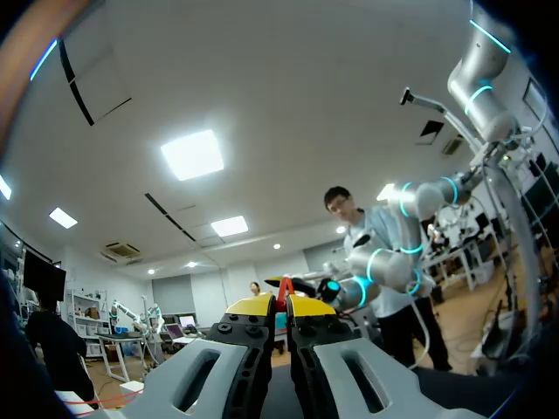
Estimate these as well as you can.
- How far does the camera sit from the surface at column 128, row 163?
- 1.46 meters
- Does the camera see the surface at column 323, row 93 from a shorter distance than the surface at column 272, row 176?
- Yes
- how far between the surface at column 129, row 250 and the surface at column 272, row 176
- 3.46 meters
- Find the depth of the surface at column 129, row 250.
- 2.93 meters
